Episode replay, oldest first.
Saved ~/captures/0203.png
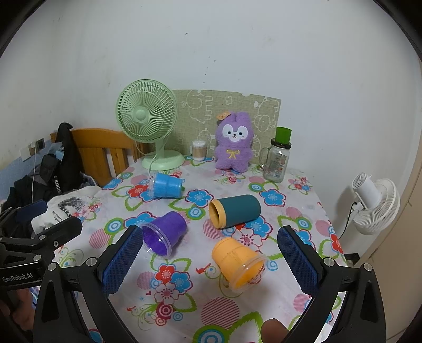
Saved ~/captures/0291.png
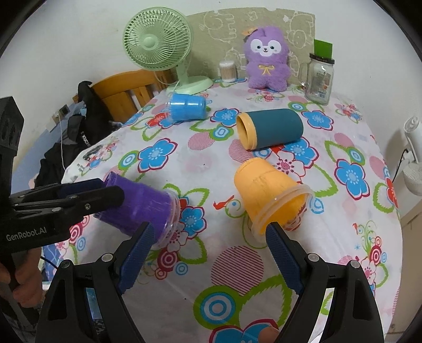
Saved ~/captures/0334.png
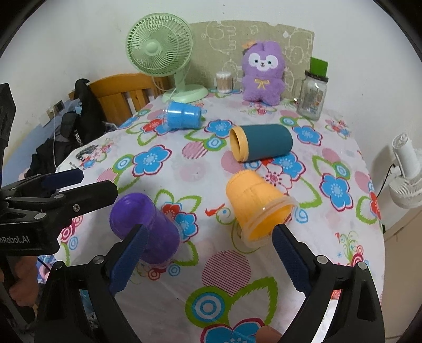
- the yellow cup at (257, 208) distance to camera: 15.7 centimeters.
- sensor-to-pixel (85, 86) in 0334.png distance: 62.0 centimeters.
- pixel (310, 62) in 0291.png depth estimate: 27.8 centimeters.
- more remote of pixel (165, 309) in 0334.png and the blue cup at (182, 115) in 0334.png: The blue cup at (182, 115) in 0334.png.
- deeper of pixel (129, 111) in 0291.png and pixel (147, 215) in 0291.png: Pixel (129, 111) in 0291.png.
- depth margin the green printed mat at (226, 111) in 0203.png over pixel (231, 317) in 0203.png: 40.8 centimeters.
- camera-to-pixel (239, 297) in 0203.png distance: 21.1 centimeters.
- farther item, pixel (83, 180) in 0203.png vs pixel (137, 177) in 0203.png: Pixel (83, 180) in 0203.png.
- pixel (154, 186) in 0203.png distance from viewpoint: 39.7 centimeters.
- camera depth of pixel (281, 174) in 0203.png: 51.1 centimeters.
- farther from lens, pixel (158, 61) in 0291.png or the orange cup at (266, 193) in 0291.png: Pixel (158, 61) in 0291.png.
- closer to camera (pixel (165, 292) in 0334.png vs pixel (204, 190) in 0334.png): Pixel (165, 292) in 0334.png.
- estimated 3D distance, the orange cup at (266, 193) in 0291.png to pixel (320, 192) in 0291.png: 11.8 centimeters.
